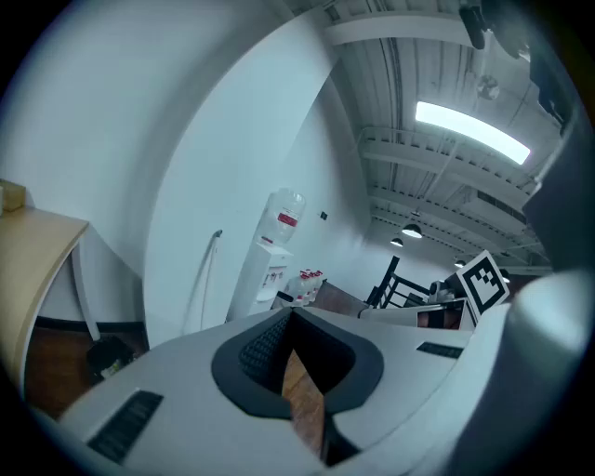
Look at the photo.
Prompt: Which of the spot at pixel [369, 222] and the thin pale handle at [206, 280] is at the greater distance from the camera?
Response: spot at pixel [369, 222]

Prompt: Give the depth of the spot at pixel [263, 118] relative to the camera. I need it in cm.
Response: 57.7

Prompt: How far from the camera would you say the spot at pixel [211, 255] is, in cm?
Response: 63.4

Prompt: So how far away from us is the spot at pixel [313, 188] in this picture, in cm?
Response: 162.3

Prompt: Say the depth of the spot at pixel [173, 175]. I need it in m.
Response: 0.396

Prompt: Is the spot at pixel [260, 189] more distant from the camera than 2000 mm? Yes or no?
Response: No

